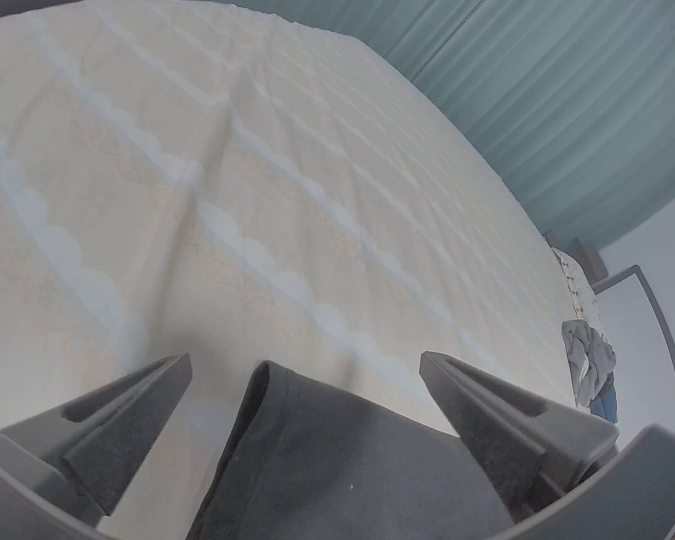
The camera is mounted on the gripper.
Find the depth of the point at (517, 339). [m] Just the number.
0.319
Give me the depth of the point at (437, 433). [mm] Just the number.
145
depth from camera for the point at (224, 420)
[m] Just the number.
0.091
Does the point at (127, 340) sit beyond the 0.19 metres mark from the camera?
Nope.
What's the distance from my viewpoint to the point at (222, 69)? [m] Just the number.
0.180
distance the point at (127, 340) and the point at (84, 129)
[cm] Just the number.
12.7
